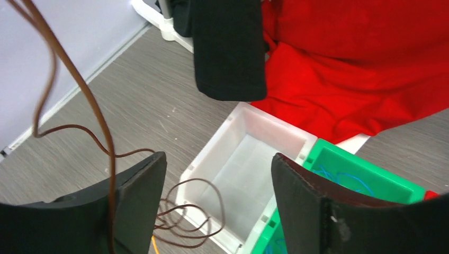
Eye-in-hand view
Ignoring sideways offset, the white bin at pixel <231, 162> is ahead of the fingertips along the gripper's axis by 0.118 meters.
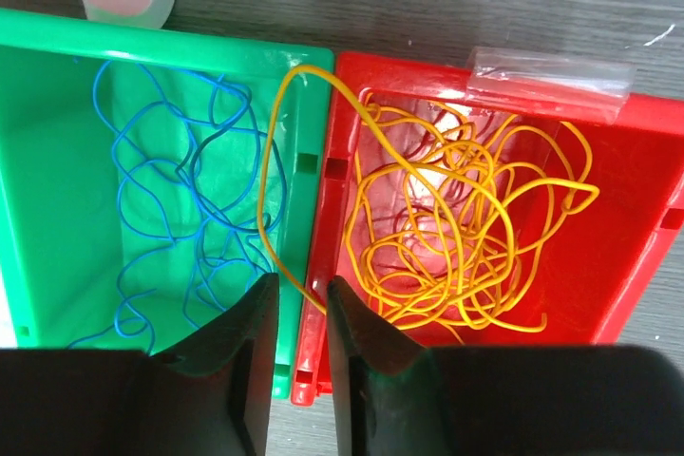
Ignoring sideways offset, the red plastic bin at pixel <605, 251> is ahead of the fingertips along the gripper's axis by 0.009 meters.
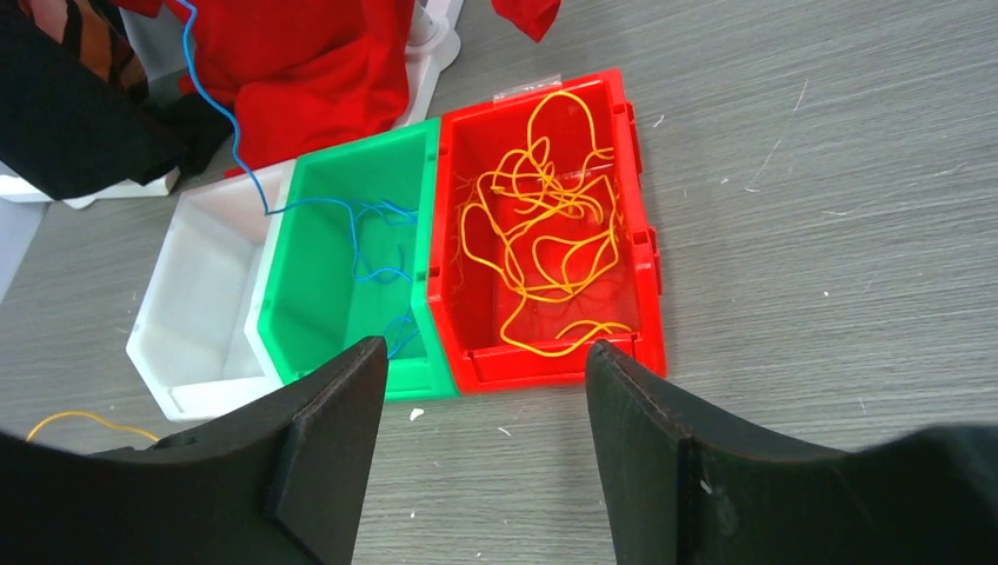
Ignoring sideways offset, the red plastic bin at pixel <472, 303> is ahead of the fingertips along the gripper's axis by 0.114 meters.
